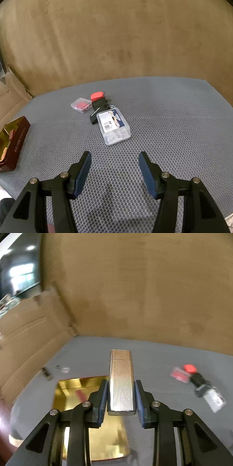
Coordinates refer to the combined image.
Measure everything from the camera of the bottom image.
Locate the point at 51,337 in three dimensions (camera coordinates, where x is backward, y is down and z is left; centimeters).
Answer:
(-54.6, -6.9, 36.9)

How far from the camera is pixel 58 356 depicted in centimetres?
47.4

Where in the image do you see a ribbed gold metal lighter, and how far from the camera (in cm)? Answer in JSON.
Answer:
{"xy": [121, 376], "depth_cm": 11.5}

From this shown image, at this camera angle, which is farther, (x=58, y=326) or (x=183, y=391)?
(x=58, y=326)

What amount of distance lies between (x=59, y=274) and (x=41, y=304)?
0.21 m

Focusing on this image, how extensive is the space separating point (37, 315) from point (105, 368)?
19.23 inches

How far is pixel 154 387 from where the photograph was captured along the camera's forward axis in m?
0.34

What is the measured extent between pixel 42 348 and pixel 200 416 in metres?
0.73

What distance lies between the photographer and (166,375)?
37.6 cm

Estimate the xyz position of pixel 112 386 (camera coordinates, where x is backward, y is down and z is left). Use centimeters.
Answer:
(-10.8, 3.8, 0.4)

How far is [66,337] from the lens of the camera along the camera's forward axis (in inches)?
25.21

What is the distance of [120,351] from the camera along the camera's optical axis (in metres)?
0.14

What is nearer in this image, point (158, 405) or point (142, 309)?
point (158, 405)

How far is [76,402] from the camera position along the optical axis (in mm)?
286

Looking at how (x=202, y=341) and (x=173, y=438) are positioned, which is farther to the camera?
(x=202, y=341)

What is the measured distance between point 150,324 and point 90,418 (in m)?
0.51

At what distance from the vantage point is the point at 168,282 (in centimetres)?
37.1

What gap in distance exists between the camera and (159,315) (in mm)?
474
